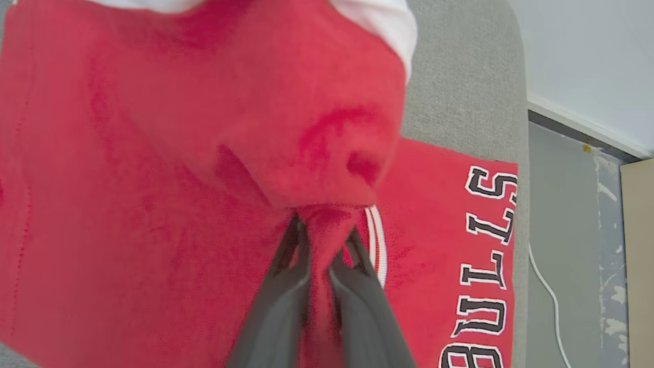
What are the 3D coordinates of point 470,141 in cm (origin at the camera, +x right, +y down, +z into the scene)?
(11.9, -3.5, 29.8)

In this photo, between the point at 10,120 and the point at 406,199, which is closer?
the point at 10,120

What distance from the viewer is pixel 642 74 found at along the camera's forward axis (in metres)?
0.605

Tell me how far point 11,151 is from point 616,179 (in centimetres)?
112.7

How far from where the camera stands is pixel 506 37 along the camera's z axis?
37.3 centimetres

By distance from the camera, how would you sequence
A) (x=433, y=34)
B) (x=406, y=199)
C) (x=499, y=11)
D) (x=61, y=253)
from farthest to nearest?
1. (x=499, y=11)
2. (x=433, y=34)
3. (x=406, y=199)
4. (x=61, y=253)

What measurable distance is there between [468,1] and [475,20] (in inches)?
0.76

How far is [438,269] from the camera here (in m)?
0.246

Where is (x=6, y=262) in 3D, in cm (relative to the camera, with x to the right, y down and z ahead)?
(-15.2, 3.7, 16.5)

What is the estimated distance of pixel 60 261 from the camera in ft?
0.546

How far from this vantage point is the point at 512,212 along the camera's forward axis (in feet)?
0.950

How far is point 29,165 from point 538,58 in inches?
27.86

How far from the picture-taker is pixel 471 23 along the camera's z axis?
0.345 meters

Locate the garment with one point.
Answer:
(156, 178)

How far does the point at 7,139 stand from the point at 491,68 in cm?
36.4

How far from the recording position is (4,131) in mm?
169

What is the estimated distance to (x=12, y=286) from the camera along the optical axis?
0.164 meters

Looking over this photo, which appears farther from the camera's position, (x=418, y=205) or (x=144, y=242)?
(x=418, y=205)

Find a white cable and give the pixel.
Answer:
(557, 323)
